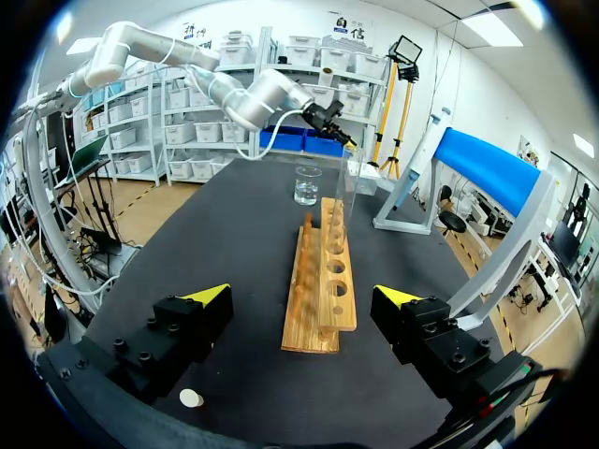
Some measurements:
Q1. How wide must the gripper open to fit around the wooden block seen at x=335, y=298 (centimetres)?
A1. roughly 3.4 cm

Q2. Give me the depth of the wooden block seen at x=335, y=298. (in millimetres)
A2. roughly 177 mm

